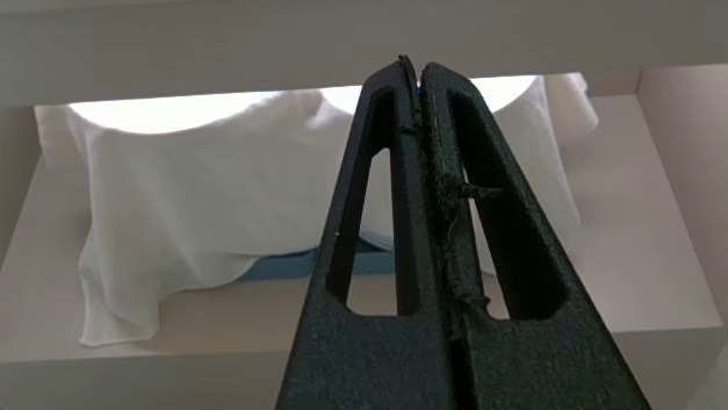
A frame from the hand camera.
> Given point (196, 266) and point (484, 33), return the one farther from the camera.
Point (196, 266).
> Which has more distance from the camera: point (625, 127) or point (705, 83)?
Point (625, 127).
> Estimate the camera's range to point (282, 333).
0.844 m.
